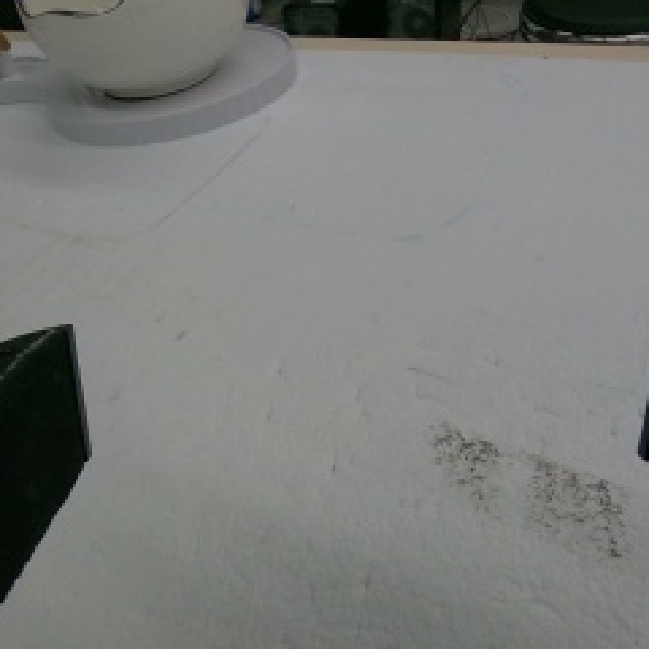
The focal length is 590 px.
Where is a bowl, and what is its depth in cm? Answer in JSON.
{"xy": [139, 47], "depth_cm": 31.6}
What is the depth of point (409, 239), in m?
0.237
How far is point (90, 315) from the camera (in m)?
0.230
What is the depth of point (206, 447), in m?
0.177
